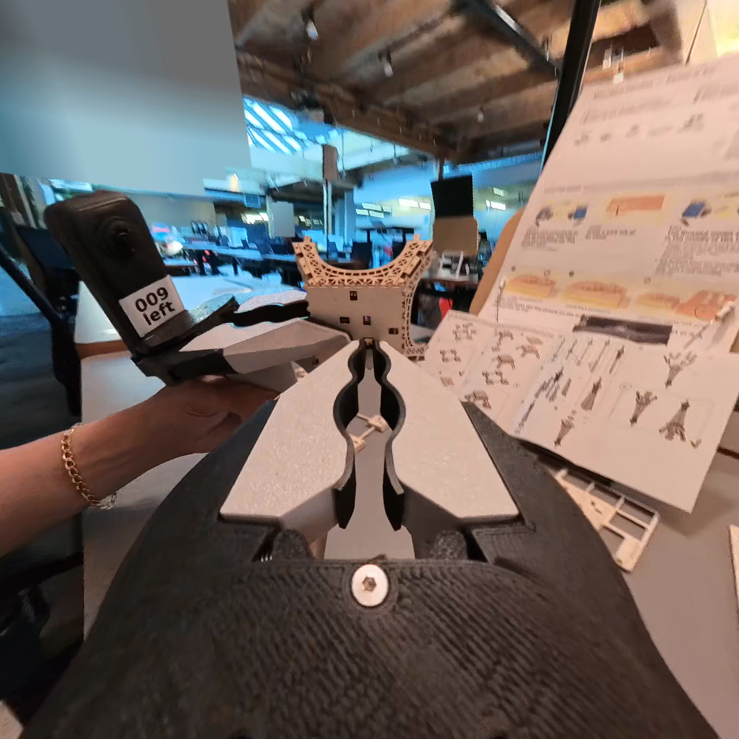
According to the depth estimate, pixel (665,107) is 444 mm from the camera.
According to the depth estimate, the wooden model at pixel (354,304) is 145 mm from the camera.
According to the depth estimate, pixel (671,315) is 373 mm from the camera.
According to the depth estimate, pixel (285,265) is 3829 mm from the camera.
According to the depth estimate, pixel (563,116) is 748 mm from the camera.
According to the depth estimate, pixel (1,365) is 2410 mm from the camera.
